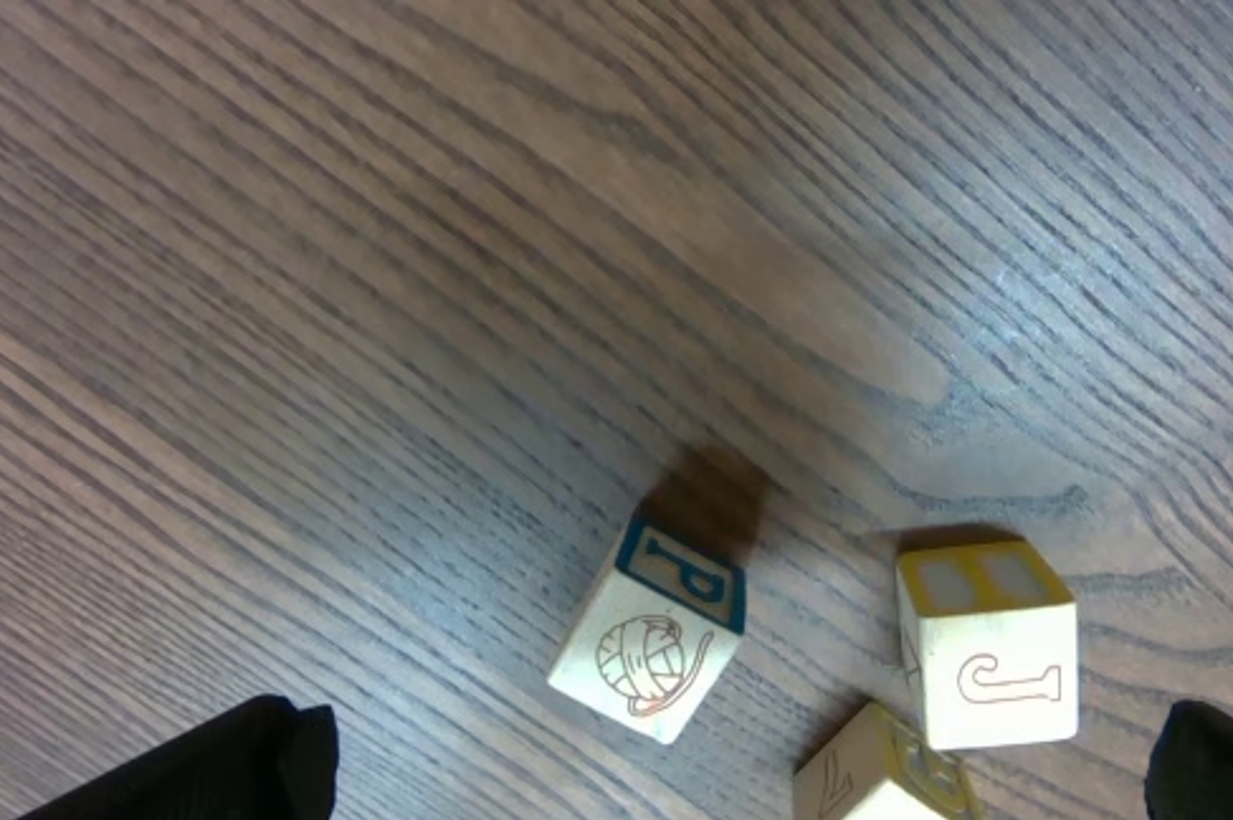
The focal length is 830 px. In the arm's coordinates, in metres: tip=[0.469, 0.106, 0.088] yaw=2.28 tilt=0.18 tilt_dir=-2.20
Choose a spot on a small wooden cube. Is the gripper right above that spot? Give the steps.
Small wooden cube: pixel (659, 628)
Where the gripper would land: (723, 492)
Offset right in the picture ≈ -0.012 m
Offset up in the picture ≈ -0.019 m
Picture right, in the arm's axes = (cos(yaw), sin(yaw)) = (cos(2.28), sin(2.28)) = (-0.651, 0.759)
Picture up, in the arm's axes = (-sin(yaw), cos(yaw)) = (-0.759, -0.651)
Move = offset right × picture right + offset up × picture up = -0.012 × (-0.651, 0.759) + (-0.019) × (-0.759, -0.651) = (0.022, 0.003) m
Target = tip + move = (0.469, 0.106) + (0.022, 0.003) = (0.491, 0.109) m
Length of the move = √(0.022² + 0.003²) = 0.022 m
Lined up (within 0.02 m)? 0.022 ≥ 0.02, so no
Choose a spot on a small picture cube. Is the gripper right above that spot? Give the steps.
Small picture cube: pixel (986, 598)
Where the gripper would land: (723, 492)
Offset right in the picture ≈ 0.053 m
Offset up in the picture ≈ -0.012 m
Picture right, in the arm's axes = (cos(yaw), sin(yaw)) = (cos(2.28), sin(2.28)) = (-0.651, 0.759)
Picture up, in the arm's axes = (-sin(yaw), cos(yaw)) = (-0.759, -0.651)
Move = offset right × picture right + offset up × picture up = 0.053 × (-0.651, 0.759) + (-0.012) × (-0.759, -0.651) = (-0.025, 0.048) m
Target = tip + move = (0.469, 0.106) + (-0.025, 0.048) = (0.444, 0.154) m
Length of the move = √((-0.025)² + 0.048²) = 0.054 m
Lined up (within 0.02 m)? 0.054 ≥ 0.02, so no
